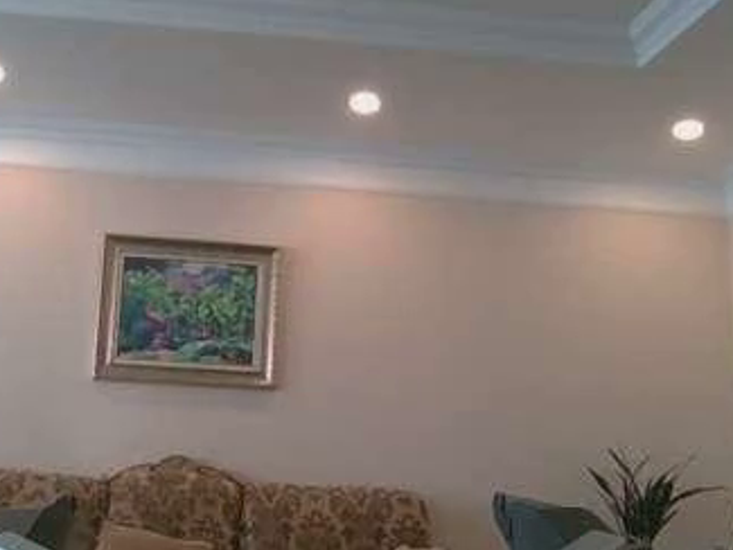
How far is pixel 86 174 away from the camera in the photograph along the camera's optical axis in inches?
158.86

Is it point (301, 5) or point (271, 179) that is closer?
point (301, 5)

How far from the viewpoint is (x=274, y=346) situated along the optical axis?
13.215 ft

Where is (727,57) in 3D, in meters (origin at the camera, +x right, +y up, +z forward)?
(1.322, 0.805, 3.499)

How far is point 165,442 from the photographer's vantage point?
12.575 feet

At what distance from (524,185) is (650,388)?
3.772ft

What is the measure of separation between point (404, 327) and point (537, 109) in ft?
3.737

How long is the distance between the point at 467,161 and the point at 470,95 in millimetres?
679

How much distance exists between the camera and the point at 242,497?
361.3cm

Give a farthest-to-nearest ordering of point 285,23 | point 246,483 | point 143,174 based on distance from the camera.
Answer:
point 143,174 > point 246,483 > point 285,23

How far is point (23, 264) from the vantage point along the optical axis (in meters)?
3.866

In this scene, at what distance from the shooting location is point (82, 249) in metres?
3.946

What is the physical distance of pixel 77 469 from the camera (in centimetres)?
371.0

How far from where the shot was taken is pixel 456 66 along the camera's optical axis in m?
3.543

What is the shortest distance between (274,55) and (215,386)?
1486 mm

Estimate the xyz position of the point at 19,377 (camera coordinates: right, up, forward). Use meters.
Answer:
(-1.541, -0.456, 3.744)

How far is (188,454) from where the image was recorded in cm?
384.3

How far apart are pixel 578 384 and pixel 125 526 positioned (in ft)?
7.278

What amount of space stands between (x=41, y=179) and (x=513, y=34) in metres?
2.168

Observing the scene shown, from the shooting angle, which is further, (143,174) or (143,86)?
(143,174)

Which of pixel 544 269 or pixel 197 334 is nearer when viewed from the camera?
pixel 197 334

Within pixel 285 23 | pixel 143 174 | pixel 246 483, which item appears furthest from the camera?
pixel 143 174

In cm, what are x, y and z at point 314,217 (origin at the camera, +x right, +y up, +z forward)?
(-25.7, 27.3, 424.1)
